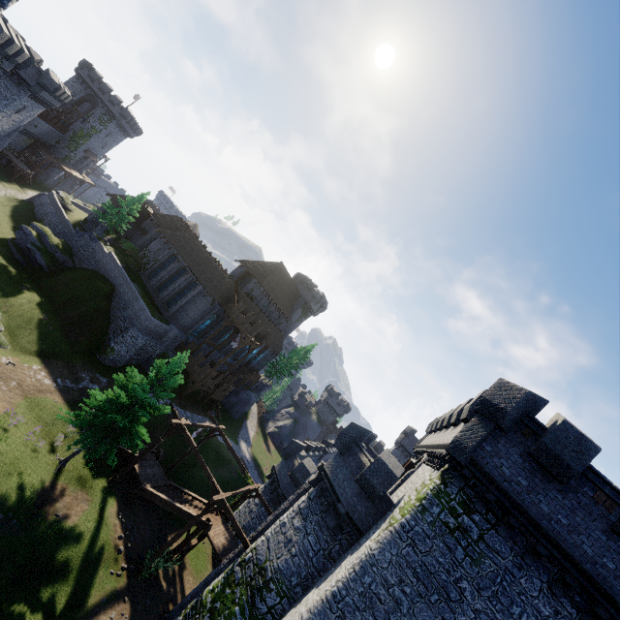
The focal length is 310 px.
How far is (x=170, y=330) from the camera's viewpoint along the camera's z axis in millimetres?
37094

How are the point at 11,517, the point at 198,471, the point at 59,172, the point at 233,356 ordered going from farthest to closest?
the point at 59,172 → the point at 233,356 → the point at 198,471 → the point at 11,517

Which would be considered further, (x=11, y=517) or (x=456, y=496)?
(x=11, y=517)

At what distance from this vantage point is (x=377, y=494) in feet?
50.8

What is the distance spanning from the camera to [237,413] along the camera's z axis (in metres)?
57.1

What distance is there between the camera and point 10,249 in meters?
36.8

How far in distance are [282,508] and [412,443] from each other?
43640mm

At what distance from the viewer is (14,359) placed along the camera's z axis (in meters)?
25.1

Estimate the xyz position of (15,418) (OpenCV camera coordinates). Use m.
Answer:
(-19.73, 7.29, 20.73)

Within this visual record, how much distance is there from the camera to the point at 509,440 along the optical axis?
1194 cm

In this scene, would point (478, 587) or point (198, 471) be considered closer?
point (478, 587)

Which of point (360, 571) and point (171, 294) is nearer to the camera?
point (360, 571)

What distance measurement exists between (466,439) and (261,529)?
15280 mm

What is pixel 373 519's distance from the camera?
15.5 metres

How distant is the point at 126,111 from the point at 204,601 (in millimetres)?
79692

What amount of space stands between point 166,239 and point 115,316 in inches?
587

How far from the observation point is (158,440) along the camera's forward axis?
2294 cm

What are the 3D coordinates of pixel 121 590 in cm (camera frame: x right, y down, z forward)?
(-1104, 1643, 1816)

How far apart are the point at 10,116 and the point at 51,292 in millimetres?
26961

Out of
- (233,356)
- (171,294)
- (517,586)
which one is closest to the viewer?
(517,586)

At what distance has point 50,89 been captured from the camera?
129ft

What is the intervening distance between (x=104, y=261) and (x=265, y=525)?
36.7m

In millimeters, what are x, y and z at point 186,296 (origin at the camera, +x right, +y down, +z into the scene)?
(-15938, -1688, 40000)
